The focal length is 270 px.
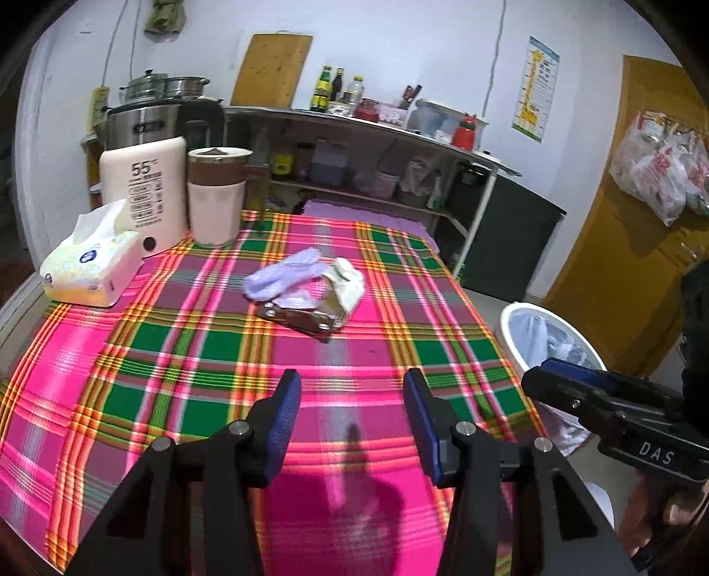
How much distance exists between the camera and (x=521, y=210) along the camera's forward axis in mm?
1172

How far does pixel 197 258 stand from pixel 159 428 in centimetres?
23.5

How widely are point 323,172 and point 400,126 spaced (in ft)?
1.37

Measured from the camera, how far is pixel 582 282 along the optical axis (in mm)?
1156

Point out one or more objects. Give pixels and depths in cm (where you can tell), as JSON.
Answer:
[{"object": "brown foil packet", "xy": [301, 318], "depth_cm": 25.3}, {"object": "tissue pack", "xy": [88, 270]}, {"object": "white wrapper", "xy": [348, 283], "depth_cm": 29.0}, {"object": "cup", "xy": [217, 195], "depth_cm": 30.1}, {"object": "pale purple glove", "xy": [283, 274], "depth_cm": 28.3}]

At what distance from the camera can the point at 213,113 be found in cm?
29.2

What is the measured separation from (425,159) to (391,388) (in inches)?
40.89

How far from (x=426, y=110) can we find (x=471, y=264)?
2.747ft

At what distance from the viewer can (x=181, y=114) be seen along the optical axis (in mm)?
257

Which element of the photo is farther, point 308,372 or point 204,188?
point 204,188

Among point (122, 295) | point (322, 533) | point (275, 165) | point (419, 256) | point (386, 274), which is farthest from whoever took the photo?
point (275, 165)

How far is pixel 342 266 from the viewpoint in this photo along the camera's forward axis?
0.990ft

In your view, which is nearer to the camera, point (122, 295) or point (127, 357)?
point (127, 357)

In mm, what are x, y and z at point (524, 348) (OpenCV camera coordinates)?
(316, 80, 418)

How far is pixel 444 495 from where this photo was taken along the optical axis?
0.504 feet

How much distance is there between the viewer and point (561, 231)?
1.22 meters

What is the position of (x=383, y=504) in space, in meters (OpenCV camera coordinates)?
(0.022, 0.133, 0.146)

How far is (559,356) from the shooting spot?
1.266 feet
